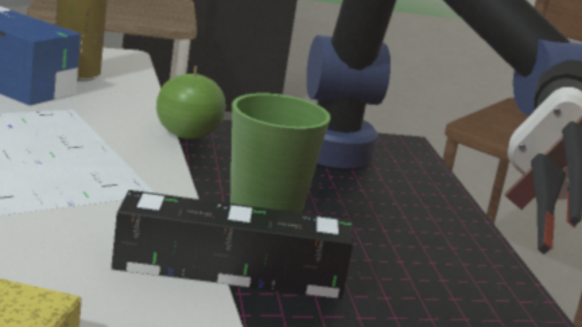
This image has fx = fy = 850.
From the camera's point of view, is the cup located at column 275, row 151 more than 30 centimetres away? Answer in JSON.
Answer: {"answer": true}
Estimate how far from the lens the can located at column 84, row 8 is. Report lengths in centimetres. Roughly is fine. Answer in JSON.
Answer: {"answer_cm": 95}
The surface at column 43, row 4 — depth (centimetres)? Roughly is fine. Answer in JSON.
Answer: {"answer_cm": 232}
